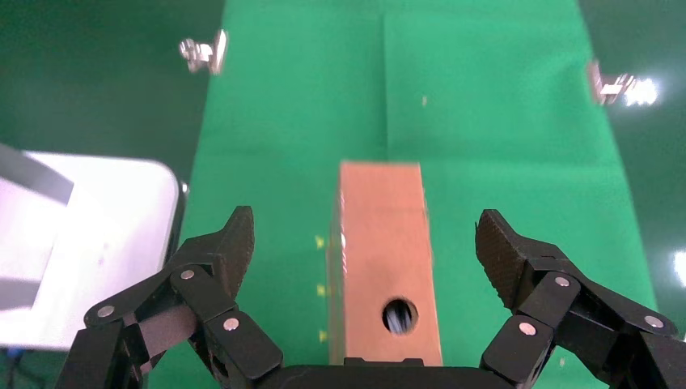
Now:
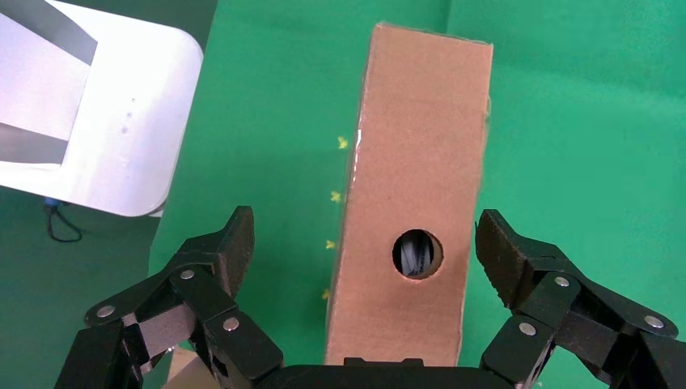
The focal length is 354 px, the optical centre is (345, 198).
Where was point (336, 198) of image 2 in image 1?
[321, 291]
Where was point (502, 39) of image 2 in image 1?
[431, 141]
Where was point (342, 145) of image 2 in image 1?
[319, 244]
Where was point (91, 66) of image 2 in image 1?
[67, 204]
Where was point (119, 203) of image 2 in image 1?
hidden
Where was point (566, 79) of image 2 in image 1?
[487, 164]
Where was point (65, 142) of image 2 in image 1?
[37, 284]
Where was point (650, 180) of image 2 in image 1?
[572, 231]
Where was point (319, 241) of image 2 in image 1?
[312, 331]
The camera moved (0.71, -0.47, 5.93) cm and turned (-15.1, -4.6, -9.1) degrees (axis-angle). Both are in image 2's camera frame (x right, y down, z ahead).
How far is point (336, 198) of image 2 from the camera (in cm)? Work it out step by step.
Same point in image 1: (321, 291)
Lens distortion: small
With the camera's turn undone = (321, 291) rotated by (15.1, 4.6, 9.1) degrees = (343, 193)
Parallax in x = 343 − 336 = 7 px, too small to triangulate
Depth ≈ 37.5 cm
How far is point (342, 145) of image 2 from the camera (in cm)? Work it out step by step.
Same point in image 1: (319, 244)
Lens distortion: small
With the camera's turn undone = (319, 244) rotated by (15.1, 4.6, 9.1) degrees = (348, 148)
Parallax in x = 348 − 342 = 6 px, too small to triangulate
Depth ≈ 37.7 cm
